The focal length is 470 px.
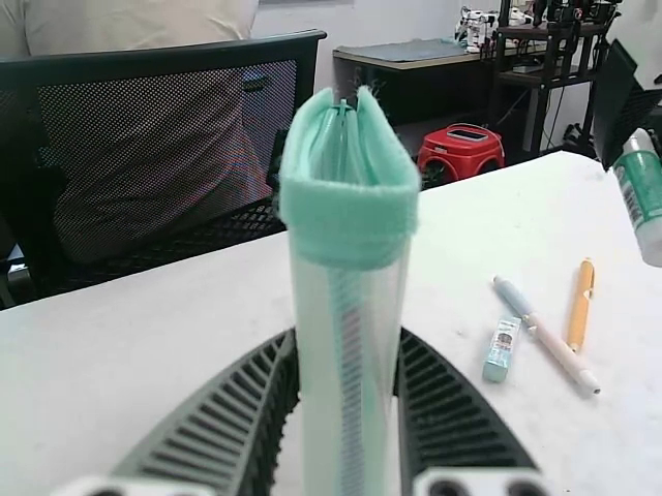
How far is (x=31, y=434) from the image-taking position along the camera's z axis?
1.068ft

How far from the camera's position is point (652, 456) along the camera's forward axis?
26.9cm

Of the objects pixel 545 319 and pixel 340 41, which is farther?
pixel 340 41

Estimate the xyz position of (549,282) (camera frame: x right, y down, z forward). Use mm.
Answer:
(200, 32, 433)

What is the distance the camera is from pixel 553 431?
0.954 ft

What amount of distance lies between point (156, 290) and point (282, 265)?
131 millimetres

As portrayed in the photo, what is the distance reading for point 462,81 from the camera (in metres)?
2.792

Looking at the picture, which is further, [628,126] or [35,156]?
[35,156]

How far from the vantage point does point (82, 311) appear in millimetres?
455

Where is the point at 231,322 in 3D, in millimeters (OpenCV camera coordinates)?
(-91, 67, 420)

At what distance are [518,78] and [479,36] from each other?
37.7 cm

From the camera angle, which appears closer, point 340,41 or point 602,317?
point 602,317

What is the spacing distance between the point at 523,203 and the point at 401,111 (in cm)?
227.4

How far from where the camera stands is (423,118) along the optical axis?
9.243 feet

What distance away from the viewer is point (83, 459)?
0.304m

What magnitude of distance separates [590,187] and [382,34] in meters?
2.305

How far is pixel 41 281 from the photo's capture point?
725 millimetres
